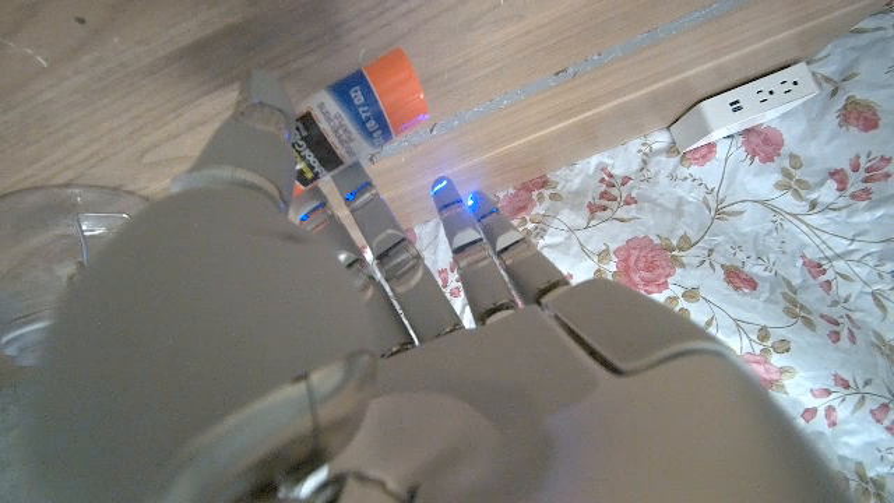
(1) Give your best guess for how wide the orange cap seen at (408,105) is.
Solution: Best guess: 0.016 m.
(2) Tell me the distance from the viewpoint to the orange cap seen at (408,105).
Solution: It's roughly 0.121 m from the lens.
